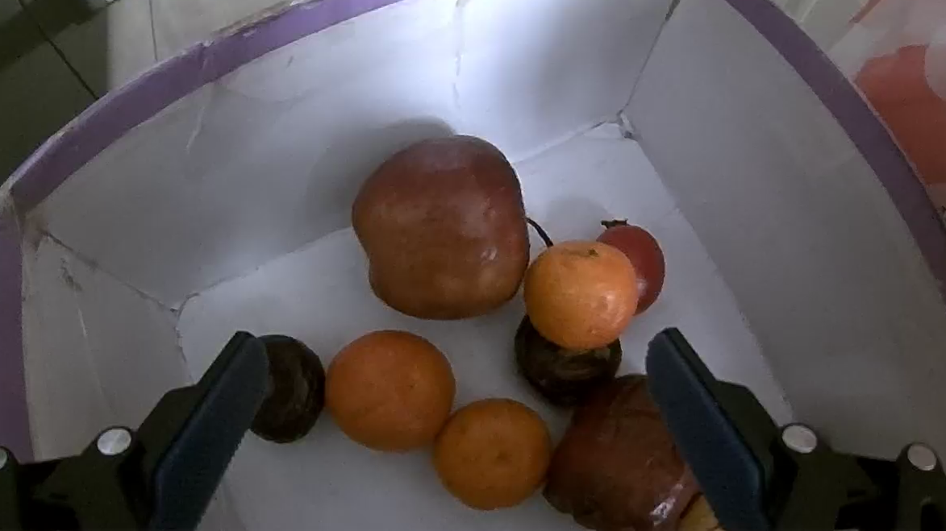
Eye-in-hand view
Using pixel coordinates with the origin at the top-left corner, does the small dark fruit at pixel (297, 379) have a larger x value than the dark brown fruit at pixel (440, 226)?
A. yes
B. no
B.
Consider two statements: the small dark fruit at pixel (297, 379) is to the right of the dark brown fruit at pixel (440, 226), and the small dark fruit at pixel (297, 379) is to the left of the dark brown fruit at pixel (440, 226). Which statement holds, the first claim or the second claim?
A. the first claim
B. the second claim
B.
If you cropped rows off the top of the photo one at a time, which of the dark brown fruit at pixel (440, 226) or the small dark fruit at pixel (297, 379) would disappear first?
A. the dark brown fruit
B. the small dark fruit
A.
